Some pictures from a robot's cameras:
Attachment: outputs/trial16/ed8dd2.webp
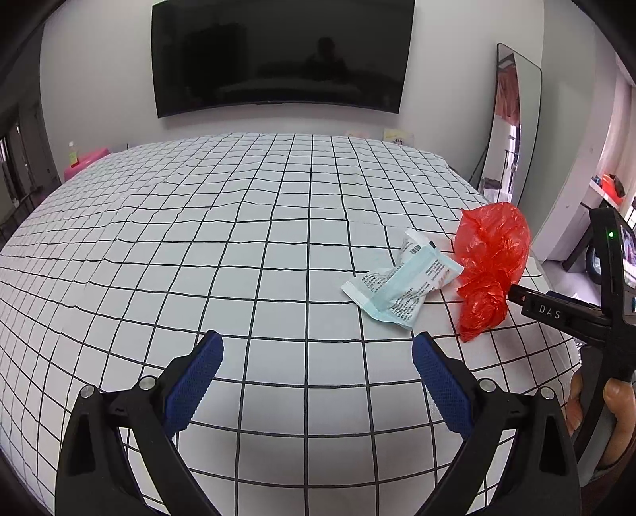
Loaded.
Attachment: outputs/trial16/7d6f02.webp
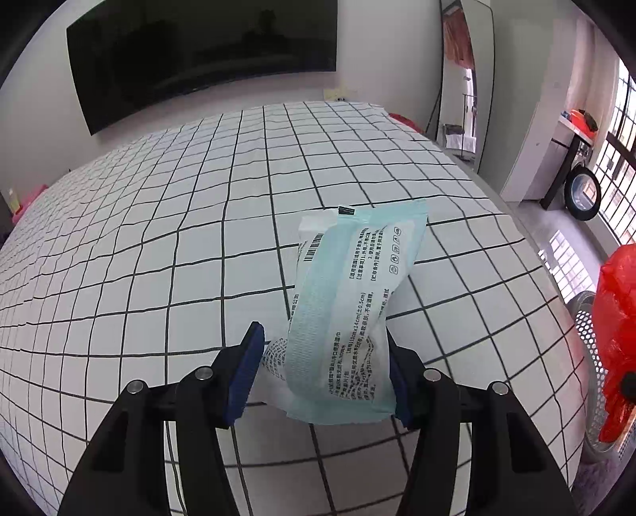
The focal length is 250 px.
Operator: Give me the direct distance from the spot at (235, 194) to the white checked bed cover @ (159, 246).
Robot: 9.8 cm.
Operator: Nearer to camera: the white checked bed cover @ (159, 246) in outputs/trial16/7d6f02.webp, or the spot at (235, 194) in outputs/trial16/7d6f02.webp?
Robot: The white checked bed cover @ (159, 246) in outputs/trial16/7d6f02.webp.
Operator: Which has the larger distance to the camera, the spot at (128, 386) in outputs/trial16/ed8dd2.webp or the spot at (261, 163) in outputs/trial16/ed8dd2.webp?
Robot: The spot at (261, 163) in outputs/trial16/ed8dd2.webp.
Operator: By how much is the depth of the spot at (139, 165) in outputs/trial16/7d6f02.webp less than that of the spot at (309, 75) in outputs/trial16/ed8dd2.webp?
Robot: 63.7 cm.
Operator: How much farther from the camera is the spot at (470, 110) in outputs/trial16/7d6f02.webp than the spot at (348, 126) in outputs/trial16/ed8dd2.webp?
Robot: 119.9 cm.
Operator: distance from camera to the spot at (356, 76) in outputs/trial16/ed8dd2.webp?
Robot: 96.5 cm.
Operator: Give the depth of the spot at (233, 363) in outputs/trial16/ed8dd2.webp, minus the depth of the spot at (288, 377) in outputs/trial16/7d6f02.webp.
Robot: 7.6 cm.
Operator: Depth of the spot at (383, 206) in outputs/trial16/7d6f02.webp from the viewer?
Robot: 22.9 cm.
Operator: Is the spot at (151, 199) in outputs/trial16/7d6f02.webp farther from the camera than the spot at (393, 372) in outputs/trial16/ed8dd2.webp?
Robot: Yep.
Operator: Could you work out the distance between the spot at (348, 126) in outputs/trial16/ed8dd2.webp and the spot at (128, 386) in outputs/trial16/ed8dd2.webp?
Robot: 144.0 cm.
